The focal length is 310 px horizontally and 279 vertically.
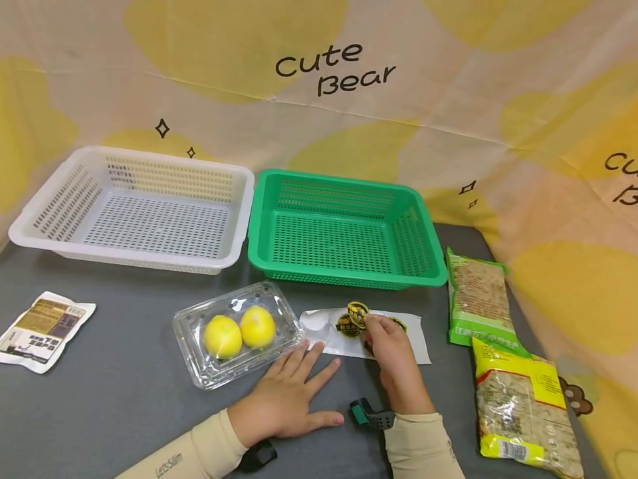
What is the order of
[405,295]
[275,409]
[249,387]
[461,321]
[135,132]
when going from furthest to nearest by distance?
[405,295], [461,321], [135,132], [249,387], [275,409]

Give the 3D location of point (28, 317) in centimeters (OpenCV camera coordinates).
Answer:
(-45.3, 13.6, 44.6)

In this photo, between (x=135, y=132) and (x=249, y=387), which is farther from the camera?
(x=135, y=132)

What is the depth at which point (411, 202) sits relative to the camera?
711 mm

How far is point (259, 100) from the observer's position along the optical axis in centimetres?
52.3

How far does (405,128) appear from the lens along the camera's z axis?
0.61 metres

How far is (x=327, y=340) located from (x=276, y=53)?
1.700 feet

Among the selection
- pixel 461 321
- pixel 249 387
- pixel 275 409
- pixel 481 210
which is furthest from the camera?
pixel 481 210

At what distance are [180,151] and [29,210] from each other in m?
0.28

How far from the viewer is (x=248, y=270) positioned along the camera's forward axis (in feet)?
2.01

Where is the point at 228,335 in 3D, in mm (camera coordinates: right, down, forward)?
(-138, 163, 468)

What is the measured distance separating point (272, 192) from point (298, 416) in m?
0.45

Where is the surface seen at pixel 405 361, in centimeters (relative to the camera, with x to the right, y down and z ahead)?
(12.3, 19.5, 46.6)

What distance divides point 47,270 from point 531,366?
847mm

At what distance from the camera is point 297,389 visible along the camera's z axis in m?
0.46

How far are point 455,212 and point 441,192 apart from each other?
0.300ft

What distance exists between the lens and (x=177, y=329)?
440 millimetres

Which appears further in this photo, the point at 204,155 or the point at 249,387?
the point at 204,155

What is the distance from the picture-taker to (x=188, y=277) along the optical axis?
0.57 m

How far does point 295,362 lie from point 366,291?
22.5cm

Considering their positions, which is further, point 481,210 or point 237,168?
point 481,210

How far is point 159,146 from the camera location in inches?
23.42

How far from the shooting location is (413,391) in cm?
44.0
